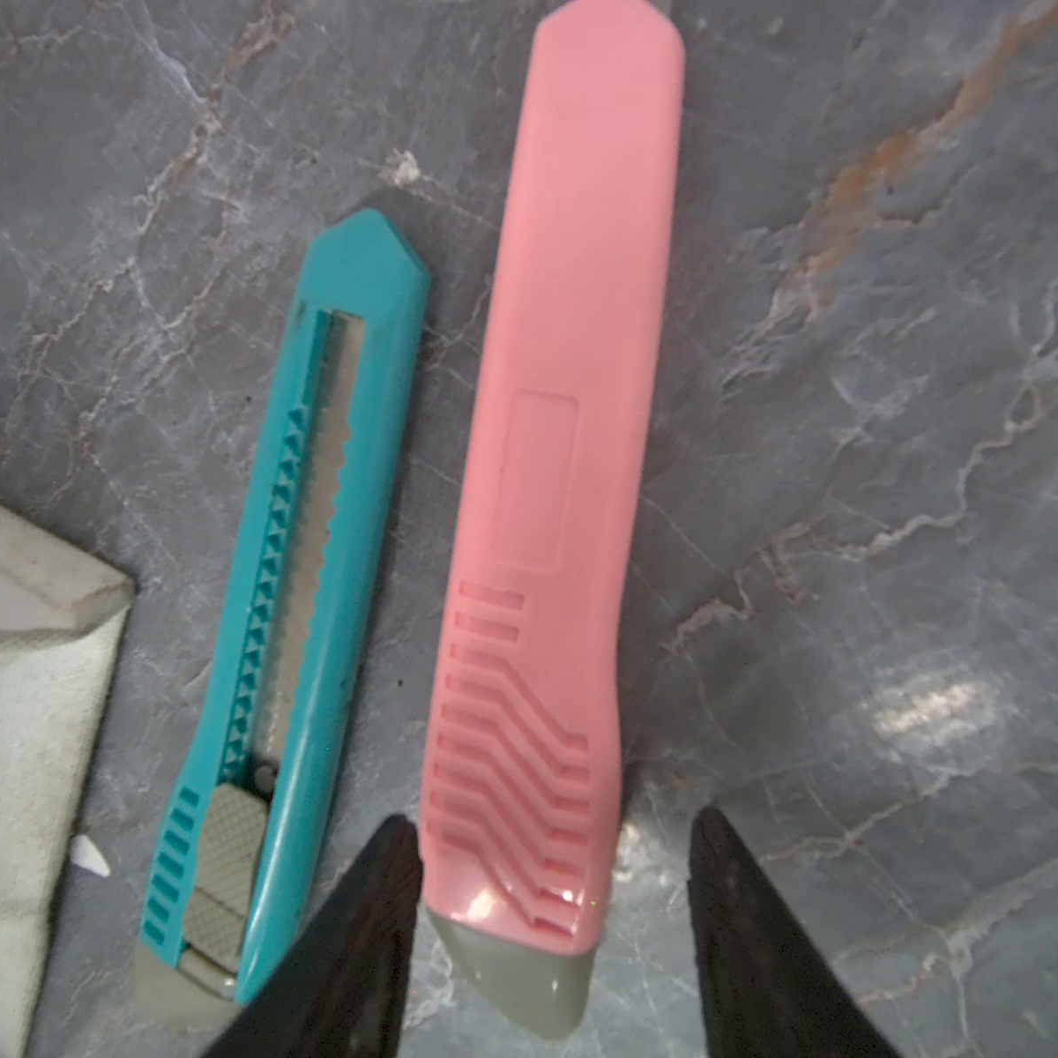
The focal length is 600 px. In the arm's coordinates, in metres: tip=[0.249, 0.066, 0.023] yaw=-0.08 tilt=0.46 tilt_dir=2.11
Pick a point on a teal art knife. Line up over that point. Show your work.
Teal art knife: pixel (307, 550)
Where the gripper would land: (545, 855)
Gap right in the picture: about -0.051 m
Gap up in the picture: about 0.042 m
Picture right, in the arm's axes = (cos(yaw), sin(yaw)) = (cos(-0.08), sin(-0.08)) = (0.997, -0.080)
Picture up, in the arm's axes = (-sin(yaw), cos(yaw)) = (0.080, 0.997)
Move = gap right * picture right + gap up * picture up = -0.051 * (0.997, -0.080) + 0.042 * (0.080, 0.997) = (-0.047, 0.046) m
New position = tip + move = (0.249, 0.066) + (-0.047, 0.046) = (0.202, 0.112) m
Length of the move = sqrt((-0.047)^2 + 0.046^2) = 0.066 m
Lined up to begin with (within 0.02 m)? 0.066 >= 0.02, so no
